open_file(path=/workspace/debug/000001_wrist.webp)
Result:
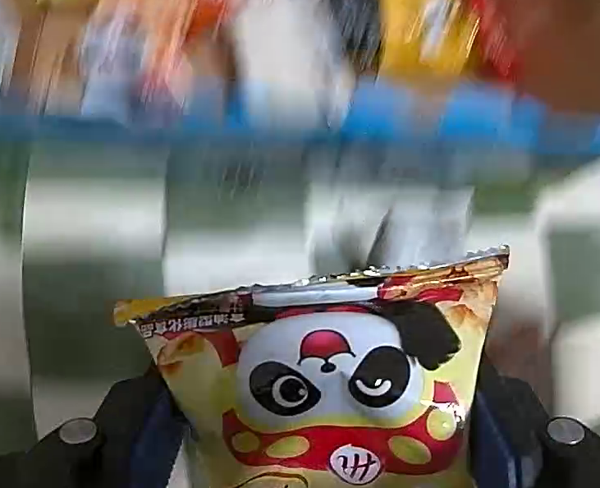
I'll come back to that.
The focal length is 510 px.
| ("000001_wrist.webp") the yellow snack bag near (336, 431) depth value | 89 mm |
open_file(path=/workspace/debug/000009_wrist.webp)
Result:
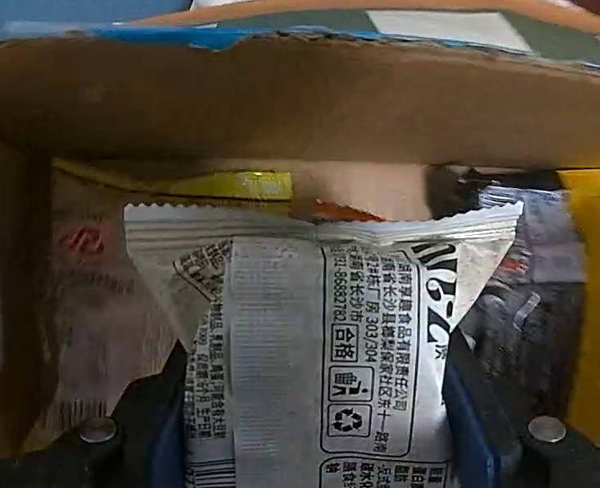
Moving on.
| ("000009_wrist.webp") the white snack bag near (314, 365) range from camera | 92 mm |
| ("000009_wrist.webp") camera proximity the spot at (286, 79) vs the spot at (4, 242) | the spot at (286, 79) |
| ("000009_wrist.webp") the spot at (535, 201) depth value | 175 mm |
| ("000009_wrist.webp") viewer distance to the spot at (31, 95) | 98 mm |
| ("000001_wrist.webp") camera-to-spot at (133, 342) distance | 251 mm |
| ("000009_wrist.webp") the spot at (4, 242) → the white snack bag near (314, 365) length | 115 mm |
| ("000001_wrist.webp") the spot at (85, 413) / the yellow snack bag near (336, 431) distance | 199 mm |
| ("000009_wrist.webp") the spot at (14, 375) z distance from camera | 152 mm |
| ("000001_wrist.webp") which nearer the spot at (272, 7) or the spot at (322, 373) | the spot at (322, 373) |
